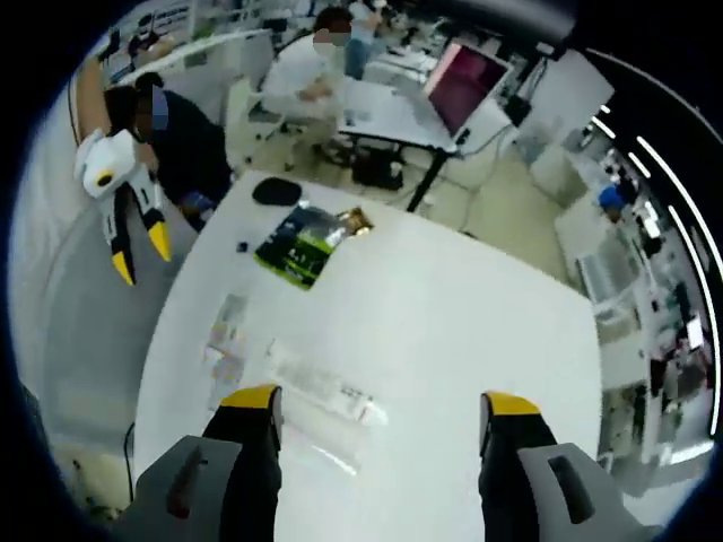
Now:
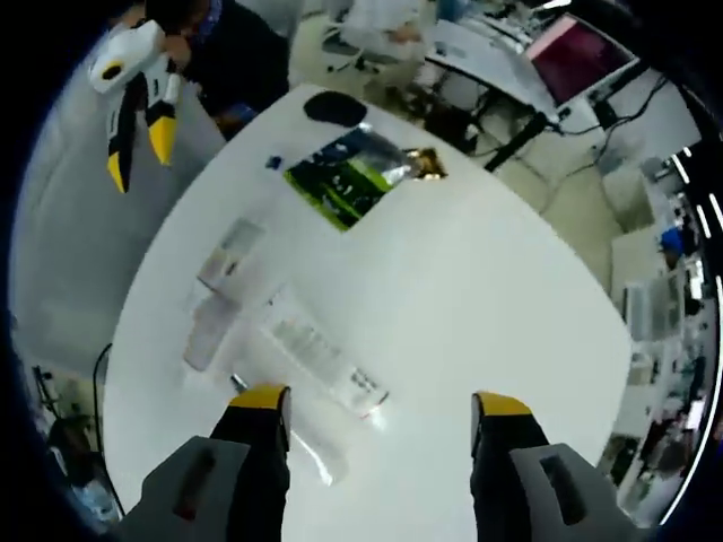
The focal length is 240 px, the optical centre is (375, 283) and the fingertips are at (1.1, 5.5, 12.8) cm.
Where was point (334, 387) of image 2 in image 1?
[337, 406]
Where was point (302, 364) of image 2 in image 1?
[304, 392]
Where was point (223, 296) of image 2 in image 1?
[231, 356]
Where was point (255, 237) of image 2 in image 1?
[245, 307]
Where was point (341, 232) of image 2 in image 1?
[306, 291]
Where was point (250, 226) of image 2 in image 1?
[239, 299]
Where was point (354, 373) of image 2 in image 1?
[350, 392]
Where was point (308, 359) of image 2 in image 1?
[308, 387]
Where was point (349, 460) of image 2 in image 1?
[359, 459]
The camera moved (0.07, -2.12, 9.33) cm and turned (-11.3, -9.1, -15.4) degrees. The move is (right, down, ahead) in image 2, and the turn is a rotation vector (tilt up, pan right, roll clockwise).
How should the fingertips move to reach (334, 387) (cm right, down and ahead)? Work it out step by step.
Same point in image 1: (337, 406)
Lens distortion: too large to triangulate
Estimated depth ≈ 21.5 cm
Right of the camera ≈ -4.0 cm
Down from the camera ≈ 10.2 cm
From the fingertips = (right, down, depth) − fingertips = (-4.0, 10.2, 21.5) − (1.1, 5.5, 12.8) = (-5.1, 4.7, 8.7) cm
Between the fingers? no
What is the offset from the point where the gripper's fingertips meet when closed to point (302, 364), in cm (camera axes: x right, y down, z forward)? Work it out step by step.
Same point in image 1: (304, 392)
Lens distortion: too large to triangulate
Estimated depth ≈ 22.1 cm
Right of the camera ≈ -7.3 cm
Down from the camera ≈ 8.1 cm
From the fingertips = (right, down, depth) − fingertips = (-7.3, 8.1, 22.1) − (1.1, 5.5, 12.8) = (-8.4, 2.6, 9.3) cm
Between the fingers? no
